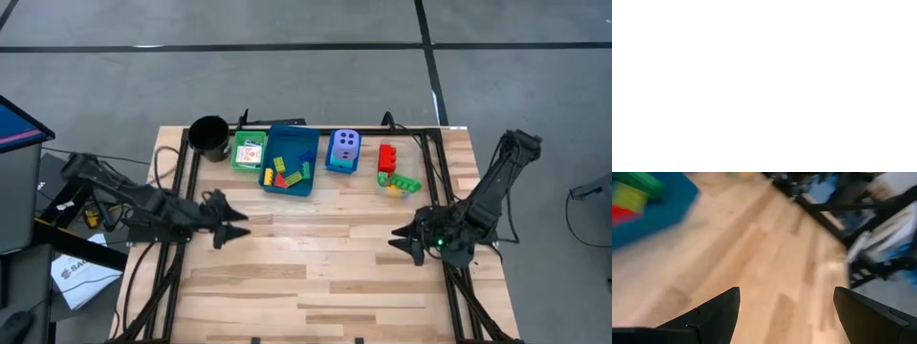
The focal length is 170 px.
to point at the bricks seen at (628, 195) how must the gripper move in left right and up down
In centimeters, please. Answer: 24.2 cm left / 7.1 cm up
How far from the camera would you say the bricks seen at (628, 195) is? In centimeters, please. Answer: approx. 25.9 cm
